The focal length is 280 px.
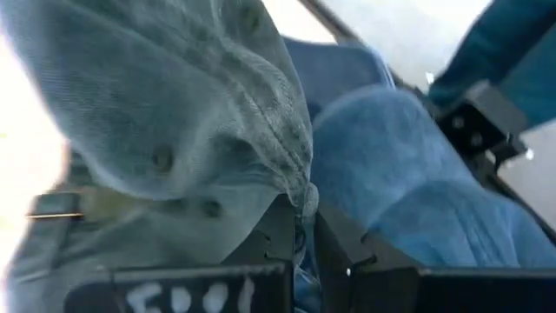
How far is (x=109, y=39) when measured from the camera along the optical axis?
0.124 metres

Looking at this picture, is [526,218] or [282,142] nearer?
[282,142]

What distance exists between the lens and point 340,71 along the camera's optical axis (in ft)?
0.802

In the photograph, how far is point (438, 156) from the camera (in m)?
0.181

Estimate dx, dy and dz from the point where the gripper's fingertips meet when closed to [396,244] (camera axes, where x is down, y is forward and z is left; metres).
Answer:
(0.027, 0.043, -0.053)

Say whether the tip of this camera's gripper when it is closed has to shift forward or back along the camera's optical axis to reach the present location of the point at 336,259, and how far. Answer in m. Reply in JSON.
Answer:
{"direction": "back", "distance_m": 0.039}

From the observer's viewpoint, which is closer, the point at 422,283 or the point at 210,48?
the point at 422,283

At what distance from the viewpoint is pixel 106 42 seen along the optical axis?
0.408ft

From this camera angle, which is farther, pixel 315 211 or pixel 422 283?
pixel 315 211

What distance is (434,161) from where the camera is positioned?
0.178m

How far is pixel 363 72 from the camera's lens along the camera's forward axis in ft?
0.781

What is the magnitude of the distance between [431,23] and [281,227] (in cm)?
171.7

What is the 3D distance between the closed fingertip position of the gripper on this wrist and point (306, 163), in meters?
0.017

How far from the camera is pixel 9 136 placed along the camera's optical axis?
0.692 ft

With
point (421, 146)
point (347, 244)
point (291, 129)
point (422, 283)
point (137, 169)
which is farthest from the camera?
point (421, 146)

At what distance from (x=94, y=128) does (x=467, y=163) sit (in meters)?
0.262

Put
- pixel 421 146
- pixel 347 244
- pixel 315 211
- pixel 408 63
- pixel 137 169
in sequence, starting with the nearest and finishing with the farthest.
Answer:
pixel 347 244 < pixel 315 211 < pixel 137 169 < pixel 421 146 < pixel 408 63

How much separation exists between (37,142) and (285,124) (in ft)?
0.692

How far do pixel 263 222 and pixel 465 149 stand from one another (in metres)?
0.208

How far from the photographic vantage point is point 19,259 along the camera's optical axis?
0.597 feet

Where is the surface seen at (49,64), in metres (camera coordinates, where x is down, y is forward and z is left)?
(-0.042, 0.122, 0.101)

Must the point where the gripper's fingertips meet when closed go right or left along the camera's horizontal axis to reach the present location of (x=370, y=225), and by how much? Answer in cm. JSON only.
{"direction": "right", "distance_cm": 4.3}

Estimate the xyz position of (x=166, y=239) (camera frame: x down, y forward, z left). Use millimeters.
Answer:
(51, 176, 72)

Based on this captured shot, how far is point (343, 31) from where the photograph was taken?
0.278 metres

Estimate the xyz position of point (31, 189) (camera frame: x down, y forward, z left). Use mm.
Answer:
(22, 200, 178)

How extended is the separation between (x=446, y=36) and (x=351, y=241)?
5.585ft

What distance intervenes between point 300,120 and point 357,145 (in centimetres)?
7.7
